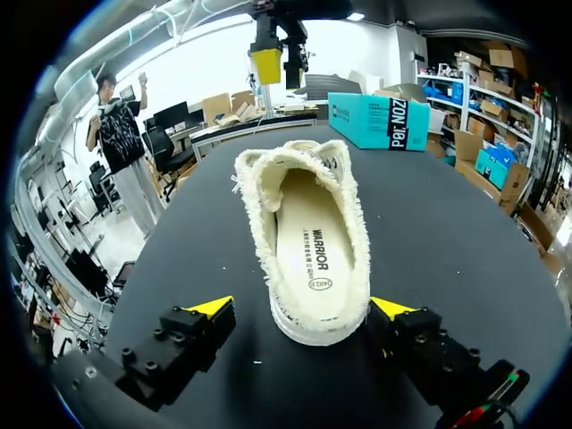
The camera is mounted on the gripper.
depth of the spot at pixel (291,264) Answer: 10.9 centimeters
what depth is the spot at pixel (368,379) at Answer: 9.4 centimeters
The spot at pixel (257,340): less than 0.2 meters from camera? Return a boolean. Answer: True
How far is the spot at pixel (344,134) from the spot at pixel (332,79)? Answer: 298.0 centimeters
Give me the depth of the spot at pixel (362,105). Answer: 35.4 centimeters
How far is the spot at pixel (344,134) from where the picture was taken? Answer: 52.7 centimeters
